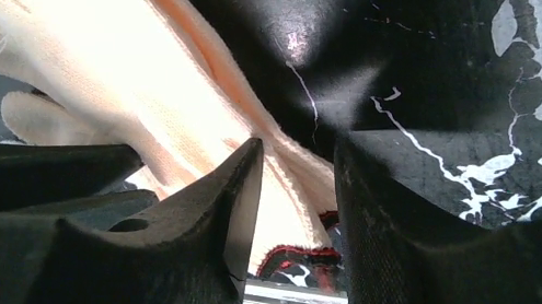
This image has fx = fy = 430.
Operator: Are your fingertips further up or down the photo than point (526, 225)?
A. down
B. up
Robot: B
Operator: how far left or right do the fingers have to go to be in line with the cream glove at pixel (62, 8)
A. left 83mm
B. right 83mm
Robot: A
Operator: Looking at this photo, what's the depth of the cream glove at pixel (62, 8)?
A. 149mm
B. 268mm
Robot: A
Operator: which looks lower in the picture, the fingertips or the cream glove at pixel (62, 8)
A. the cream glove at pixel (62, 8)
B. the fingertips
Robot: B
